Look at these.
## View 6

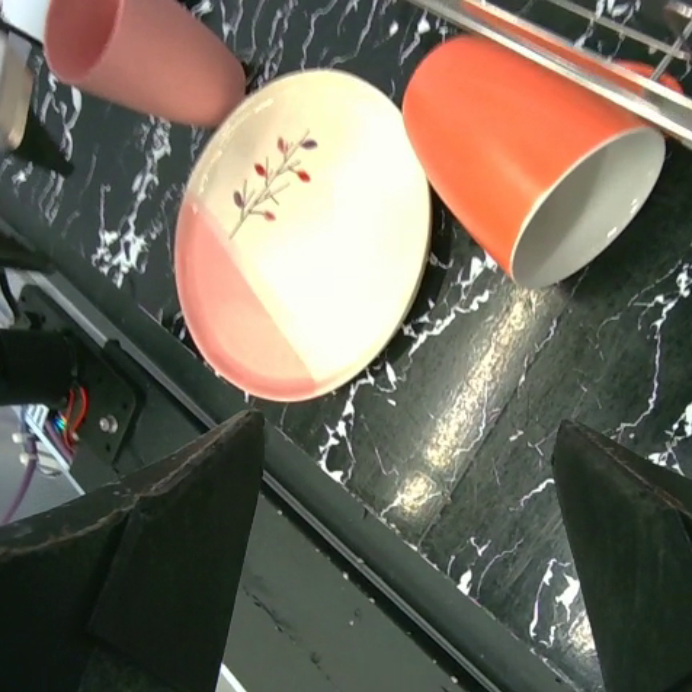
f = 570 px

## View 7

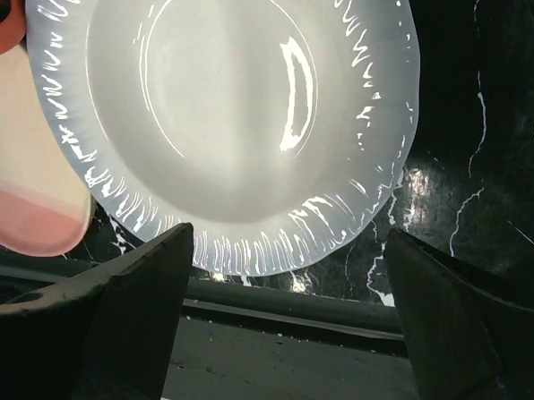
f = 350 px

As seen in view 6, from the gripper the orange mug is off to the right.
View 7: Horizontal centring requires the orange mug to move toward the right.
